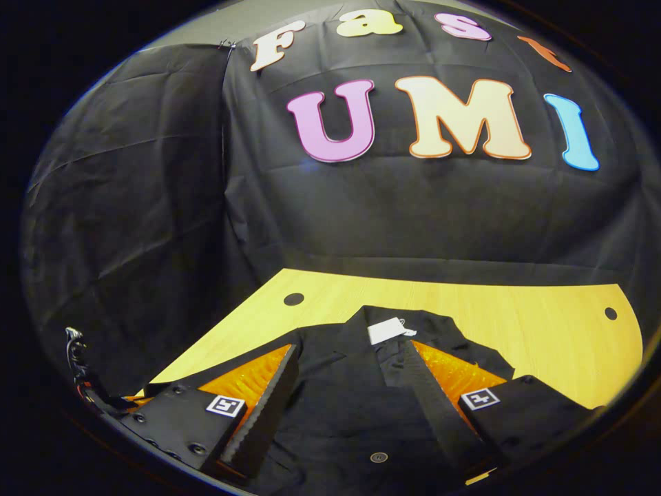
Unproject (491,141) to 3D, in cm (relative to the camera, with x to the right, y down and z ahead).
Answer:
(41.2, -33.6, 42.4)

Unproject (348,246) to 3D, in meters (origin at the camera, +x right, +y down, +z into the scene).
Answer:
(0.061, -0.006, 0.779)

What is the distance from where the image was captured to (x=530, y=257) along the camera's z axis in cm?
49.7

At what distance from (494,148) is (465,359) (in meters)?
0.574

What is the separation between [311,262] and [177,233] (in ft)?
1.707

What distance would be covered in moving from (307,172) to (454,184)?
45.9 centimetres

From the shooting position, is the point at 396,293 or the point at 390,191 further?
the point at 390,191

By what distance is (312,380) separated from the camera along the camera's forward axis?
301 mm

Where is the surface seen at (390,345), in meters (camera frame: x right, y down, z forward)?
(0.105, 0.192, 0.355)

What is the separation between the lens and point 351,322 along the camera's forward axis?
1.362ft

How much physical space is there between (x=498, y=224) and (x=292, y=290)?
2.043ft

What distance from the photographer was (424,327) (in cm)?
36.5

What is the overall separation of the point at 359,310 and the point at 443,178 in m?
0.455

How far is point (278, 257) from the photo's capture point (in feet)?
3.087

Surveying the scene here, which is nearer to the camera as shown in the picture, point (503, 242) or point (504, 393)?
point (504, 393)

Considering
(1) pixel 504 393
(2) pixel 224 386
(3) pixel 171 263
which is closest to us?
(1) pixel 504 393

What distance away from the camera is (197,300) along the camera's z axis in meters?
0.712

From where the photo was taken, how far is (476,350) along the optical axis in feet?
0.906

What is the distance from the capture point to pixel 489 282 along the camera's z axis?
1.941 ft

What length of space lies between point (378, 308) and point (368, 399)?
0.732 feet

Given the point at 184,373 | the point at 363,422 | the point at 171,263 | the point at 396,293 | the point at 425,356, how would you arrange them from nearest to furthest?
1. the point at 425,356
2. the point at 363,422
3. the point at 184,373
4. the point at 396,293
5. the point at 171,263

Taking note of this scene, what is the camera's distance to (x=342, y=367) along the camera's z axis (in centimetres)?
32.1

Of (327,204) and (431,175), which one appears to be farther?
(327,204)
